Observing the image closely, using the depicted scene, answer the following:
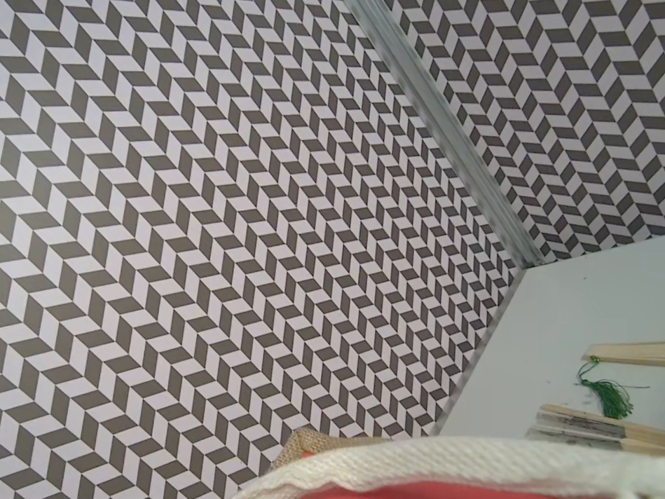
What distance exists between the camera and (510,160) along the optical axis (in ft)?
2.735

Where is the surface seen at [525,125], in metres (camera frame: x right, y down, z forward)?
(0.274, -0.161, 0.789)

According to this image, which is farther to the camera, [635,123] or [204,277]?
[635,123]

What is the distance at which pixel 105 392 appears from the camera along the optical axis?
0.469 metres

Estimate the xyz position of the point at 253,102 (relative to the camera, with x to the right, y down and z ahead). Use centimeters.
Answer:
(-10.7, -17.4, 64.8)

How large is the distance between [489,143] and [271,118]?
366 mm

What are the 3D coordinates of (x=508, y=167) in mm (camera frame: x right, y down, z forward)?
(273, -112, 844)

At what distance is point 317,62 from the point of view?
2.369 ft

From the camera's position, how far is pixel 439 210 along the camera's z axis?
834 millimetres

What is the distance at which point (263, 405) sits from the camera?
22.97 inches

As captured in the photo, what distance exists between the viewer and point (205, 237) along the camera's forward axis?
0.576 m

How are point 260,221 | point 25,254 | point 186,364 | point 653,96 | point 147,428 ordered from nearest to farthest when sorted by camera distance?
point 25,254, point 147,428, point 186,364, point 260,221, point 653,96

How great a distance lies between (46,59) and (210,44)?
7.86 inches

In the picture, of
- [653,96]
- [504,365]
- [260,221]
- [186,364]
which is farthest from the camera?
[504,365]

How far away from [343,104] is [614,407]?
50.1cm

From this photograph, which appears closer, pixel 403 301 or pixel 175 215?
pixel 175 215

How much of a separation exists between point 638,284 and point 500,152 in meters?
0.269

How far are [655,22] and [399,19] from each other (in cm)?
30.7

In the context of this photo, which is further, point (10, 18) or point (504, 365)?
point (504, 365)

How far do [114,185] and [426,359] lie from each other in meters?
0.519

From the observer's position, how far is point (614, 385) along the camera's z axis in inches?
23.13

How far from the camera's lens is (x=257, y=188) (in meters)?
0.632

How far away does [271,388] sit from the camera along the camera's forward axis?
1.952ft
